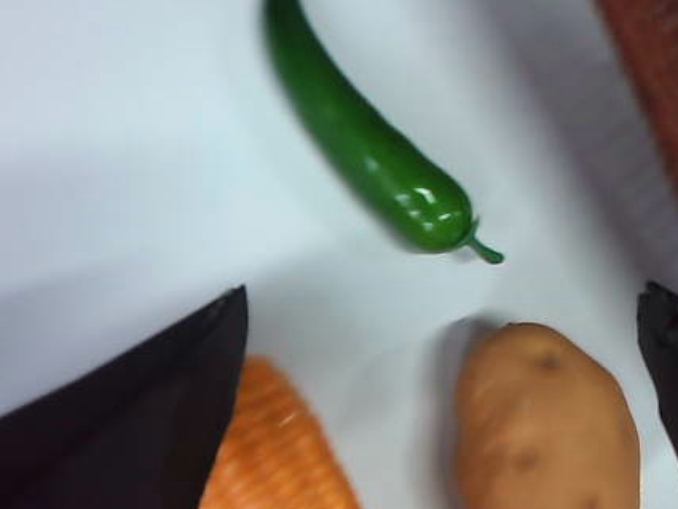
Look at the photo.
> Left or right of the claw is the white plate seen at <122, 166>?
My answer: left.
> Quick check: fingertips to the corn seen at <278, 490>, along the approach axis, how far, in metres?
Approx. 0.043 metres.
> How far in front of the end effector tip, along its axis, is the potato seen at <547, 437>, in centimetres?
Roughly 7.7 centimetres ahead of the tips.
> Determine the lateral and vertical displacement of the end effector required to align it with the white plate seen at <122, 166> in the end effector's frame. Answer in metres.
Move the gripper 0.123 metres left and 0.027 metres down.
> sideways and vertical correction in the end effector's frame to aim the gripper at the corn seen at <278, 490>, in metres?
To line the gripper up with the corn seen at <278, 490> in its own frame, it should move 0.046 metres left and 0.084 metres down.
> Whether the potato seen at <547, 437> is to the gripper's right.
Yes.
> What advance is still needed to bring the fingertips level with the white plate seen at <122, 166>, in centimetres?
14.5 centimetres or so.
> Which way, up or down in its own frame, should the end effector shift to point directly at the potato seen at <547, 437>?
To aim directly at the potato seen at <547, 437>, the end effector must shift, in its own frame, down.
